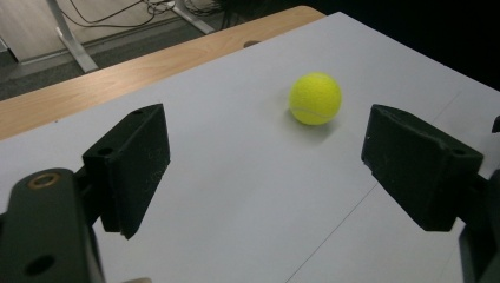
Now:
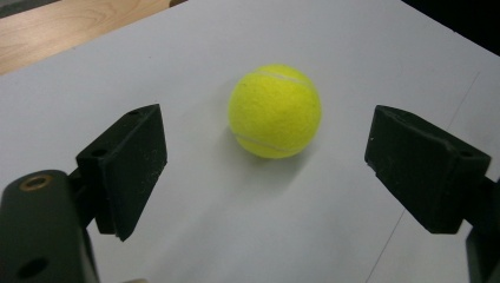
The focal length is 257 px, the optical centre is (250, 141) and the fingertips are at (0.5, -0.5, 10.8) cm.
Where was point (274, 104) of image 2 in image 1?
[315, 89]
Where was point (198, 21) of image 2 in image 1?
[264, 55]
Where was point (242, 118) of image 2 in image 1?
[298, 97]
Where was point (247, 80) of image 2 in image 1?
[300, 79]
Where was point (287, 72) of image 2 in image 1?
[322, 74]
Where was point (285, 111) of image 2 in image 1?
[322, 92]
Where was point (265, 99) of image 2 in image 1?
[311, 87]
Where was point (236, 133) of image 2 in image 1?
[293, 108]
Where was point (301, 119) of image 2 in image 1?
[330, 97]
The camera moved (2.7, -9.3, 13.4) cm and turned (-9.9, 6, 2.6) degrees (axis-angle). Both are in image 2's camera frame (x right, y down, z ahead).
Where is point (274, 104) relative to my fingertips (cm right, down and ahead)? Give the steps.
Same point in image 1: (315, 89)
Lens distortion: small
With the camera's turn undone = (315, 89) rotated by (9.9, -6, -2.6) degrees = (286, 40)
Shift in y = 40 - 104 = -64 px
Pixels from centre = 40 - 141 = -101 px
Depth = (focal length * move down - pixels from centre * move ahead) / shift = (257 * (-9.3) - (-101) * 13.4) / (-64) = (-2390.1 - (-1353.4)) / (-64) = -1036.7 / (-64) = 16.2 cm
Right of the camera = (x - centre x) * depth / focal length = (274 - 250) * 16.2 / 257 = 1.5 cm
Down from the camera = (y - centre y) * depth / focal length = (104 - 141) * 16.2 / 257 = -2.3 cm
Offset = (right, down, depth) - fingertips = (1.5, -2.3, 16.2) - (0.5, -0.5, 10.8) = (1.0, -1.8, 5.4) cm
Between the fingers? no
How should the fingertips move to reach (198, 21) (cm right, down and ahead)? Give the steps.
Same point in image 1: (264, 55)
Lens distortion: small
With the camera's turn undone = (264, 55) rotated by (9.9, -6, -2.6) degrees = (232, 2)
Shift in x = 232 - 198 = 34 px
Pixels from centre = 232 - 250 = -18 px
Depth = (focal length * move right - pixels from centre * move ahead) / shift = (257 * 2.7 - (-18) * 13.4) / 34 = (693.9 - (-241.2)) / 34 = 935.1 / 34 = 27.5 cm
Right of the camera = (x - centre x) * depth / focal length = (198 - 250) * 27.5 / 257 = -5.6 cm
Down from the camera = (y - centre y) * depth / focal length = (21 - 141) * 27.5 / 257 = -12.8 cm
Offset = (right, down, depth) - fingertips = (-5.6, -12.8, 27.5) - (0.5, -0.5, 10.8) = (-6.1, -12.3, 16.7) cm
Between the fingers? no
